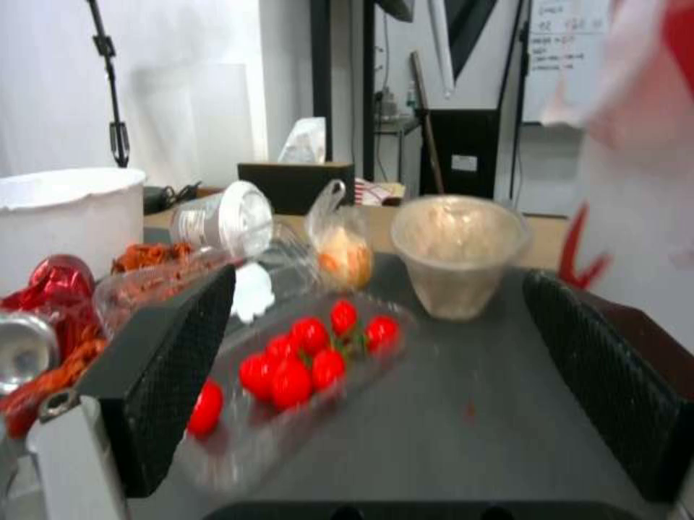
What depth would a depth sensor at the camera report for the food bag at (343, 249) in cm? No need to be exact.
Approx. 41 centimetres.
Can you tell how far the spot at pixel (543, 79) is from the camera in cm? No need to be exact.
Approx. 202 centimetres.
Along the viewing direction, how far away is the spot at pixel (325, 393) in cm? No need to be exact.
Approx. 24 centimetres.
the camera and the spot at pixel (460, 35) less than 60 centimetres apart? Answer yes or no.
No.
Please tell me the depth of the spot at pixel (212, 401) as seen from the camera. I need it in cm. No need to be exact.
Approx. 24 centimetres.
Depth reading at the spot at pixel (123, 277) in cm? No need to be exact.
Approx. 31 centimetres.
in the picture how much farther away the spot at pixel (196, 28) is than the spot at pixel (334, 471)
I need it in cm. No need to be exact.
Approx. 56 centimetres.
